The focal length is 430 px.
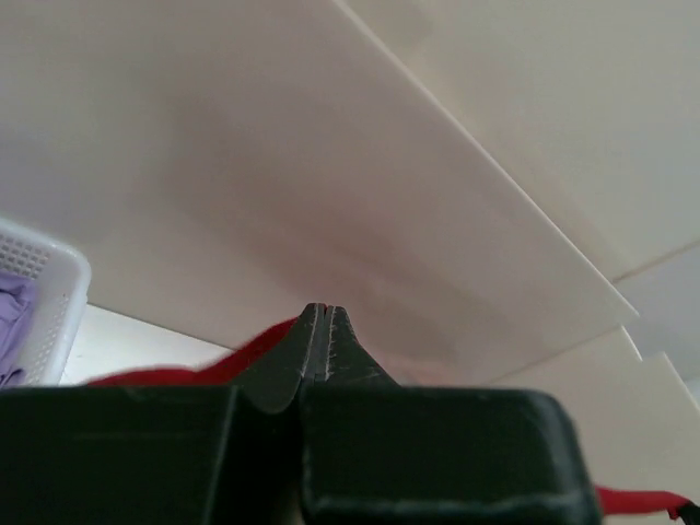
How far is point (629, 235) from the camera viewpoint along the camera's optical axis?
693 mm

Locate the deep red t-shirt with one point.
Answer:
(235, 361)

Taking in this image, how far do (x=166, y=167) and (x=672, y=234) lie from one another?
780 mm

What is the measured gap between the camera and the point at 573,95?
18.90 inches

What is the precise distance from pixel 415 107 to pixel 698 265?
0.683m

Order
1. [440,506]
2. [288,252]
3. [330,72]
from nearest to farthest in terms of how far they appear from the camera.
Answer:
[440,506]
[330,72]
[288,252]

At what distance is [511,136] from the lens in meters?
0.509

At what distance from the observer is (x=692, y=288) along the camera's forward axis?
2.709 feet

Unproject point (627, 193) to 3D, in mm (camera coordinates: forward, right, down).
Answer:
(617, 414, -107)

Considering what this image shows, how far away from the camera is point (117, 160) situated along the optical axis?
460 mm

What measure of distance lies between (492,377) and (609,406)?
0.784ft

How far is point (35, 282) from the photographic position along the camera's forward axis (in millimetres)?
553

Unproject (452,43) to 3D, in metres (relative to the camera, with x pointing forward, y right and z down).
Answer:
(0.417, 0.108, -0.219)

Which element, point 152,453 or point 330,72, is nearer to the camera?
point 152,453

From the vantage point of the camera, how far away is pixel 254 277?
0.634 m

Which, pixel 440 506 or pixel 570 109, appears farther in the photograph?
pixel 570 109

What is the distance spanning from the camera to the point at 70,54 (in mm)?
375

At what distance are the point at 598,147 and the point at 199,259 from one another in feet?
1.790
